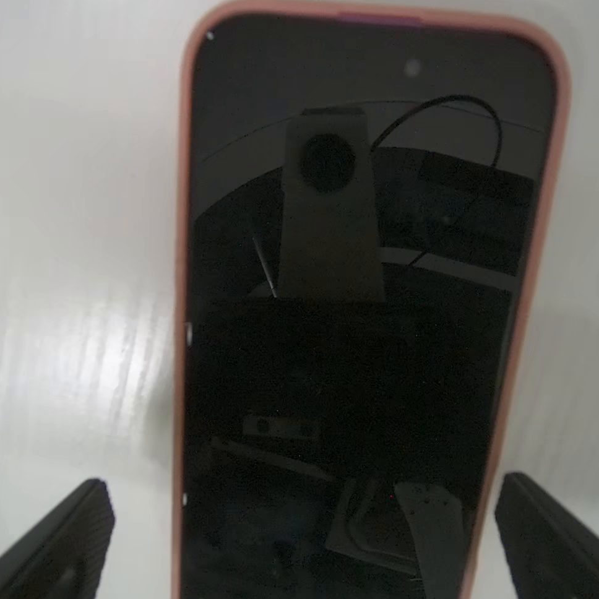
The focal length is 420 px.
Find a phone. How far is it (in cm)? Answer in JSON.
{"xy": [370, 136], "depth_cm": 8.4}
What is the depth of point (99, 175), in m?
0.095
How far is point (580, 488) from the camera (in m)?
0.106
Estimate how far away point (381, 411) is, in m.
0.096
